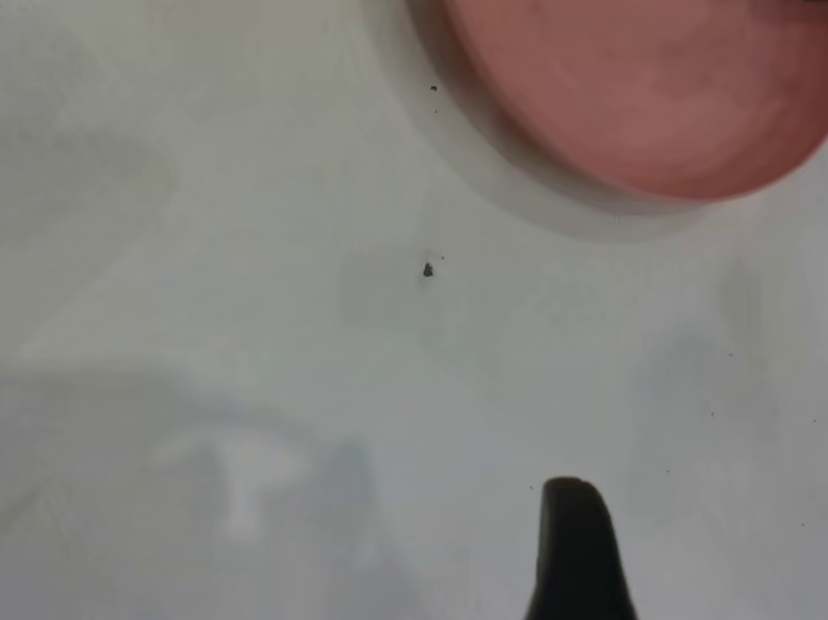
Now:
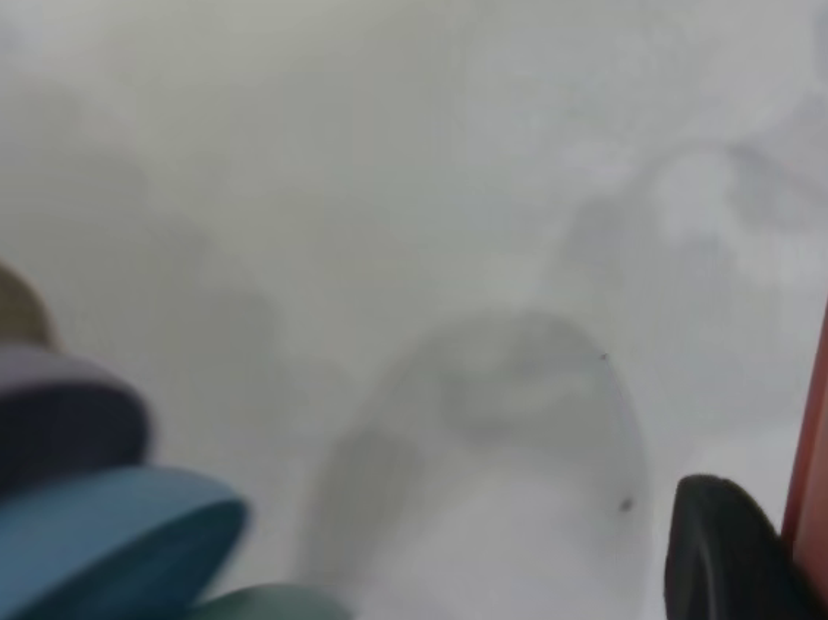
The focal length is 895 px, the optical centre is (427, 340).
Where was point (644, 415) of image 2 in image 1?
[476, 166]
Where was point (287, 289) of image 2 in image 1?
out of view
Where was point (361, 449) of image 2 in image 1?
[105, 151]
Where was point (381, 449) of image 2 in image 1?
[134, 155]
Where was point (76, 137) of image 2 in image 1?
out of view
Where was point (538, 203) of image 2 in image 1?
out of view
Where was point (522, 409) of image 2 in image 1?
[328, 136]
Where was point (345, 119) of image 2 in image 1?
out of view
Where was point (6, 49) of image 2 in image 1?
out of view
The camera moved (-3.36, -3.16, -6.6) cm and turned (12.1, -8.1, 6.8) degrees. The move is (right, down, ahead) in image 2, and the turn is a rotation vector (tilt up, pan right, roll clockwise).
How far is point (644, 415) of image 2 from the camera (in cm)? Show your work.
In image 1: (476, 166)
Lens distortion: small
With the camera's turn undone = (476, 166) rotated by (-12.1, 8.1, -6.8) degrees = (593, 344)
Shift in y = 344 - 415 = -71 px
Pixels from centre = 344 - 340 = 4 px
Depth = (focal length * move down - pixels from centre * move ahead) / shift = (895 * (-3.16) - 4 * (-6.6)) / (-71) = (-2828.2 - (-26.4)) / (-71) = -2801.8 / (-71) = 39.5 cm
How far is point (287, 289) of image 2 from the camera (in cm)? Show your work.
In image 1: out of view, so can't triangulate
Depth by eye: about 36.8 cm
